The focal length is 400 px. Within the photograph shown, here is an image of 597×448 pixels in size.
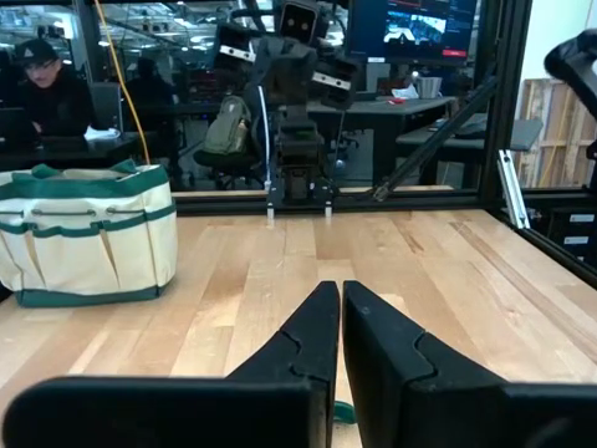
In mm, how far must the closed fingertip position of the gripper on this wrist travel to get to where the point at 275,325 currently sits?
322

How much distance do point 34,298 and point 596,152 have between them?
0.94 m

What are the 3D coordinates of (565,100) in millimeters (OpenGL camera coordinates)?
(1937, 899, -2898)

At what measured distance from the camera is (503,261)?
0.55 m

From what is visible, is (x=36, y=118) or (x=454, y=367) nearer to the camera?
(x=454, y=367)

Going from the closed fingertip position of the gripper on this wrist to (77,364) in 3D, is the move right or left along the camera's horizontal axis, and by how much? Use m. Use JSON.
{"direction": "left", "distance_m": 0.213}

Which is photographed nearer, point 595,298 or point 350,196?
point 595,298

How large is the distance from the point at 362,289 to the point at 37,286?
466 millimetres

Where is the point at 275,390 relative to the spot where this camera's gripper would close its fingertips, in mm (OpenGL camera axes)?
(-12, 6, 75)

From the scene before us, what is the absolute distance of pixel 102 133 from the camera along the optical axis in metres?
2.34

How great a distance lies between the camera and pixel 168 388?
3.5 cm

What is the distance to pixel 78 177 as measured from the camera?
43.3 centimetres

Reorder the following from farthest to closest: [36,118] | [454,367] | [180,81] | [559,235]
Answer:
[180,81] → [36,118] → [559,235] → [454,367]

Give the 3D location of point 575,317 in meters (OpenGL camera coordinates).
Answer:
(0.289, -0.098, -0.415)

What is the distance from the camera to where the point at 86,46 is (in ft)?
9.71

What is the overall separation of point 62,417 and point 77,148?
2.33 metres

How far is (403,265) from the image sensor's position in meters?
0.54

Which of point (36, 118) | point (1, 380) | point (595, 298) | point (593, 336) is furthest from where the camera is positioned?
point (36, 118)

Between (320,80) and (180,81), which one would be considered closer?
(320,80)

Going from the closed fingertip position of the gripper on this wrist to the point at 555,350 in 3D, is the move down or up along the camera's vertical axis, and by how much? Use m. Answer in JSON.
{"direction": "down", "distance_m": 0.097}

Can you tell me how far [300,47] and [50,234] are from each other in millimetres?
350

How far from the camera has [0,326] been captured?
425mm

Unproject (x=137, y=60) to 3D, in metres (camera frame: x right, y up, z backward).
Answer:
(-1.129, 1.146, -2.818)

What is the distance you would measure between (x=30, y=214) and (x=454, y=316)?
1.488 feet

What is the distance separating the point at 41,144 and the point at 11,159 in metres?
0.21

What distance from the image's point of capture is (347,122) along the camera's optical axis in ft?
4.16

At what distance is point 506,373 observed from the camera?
0.34m
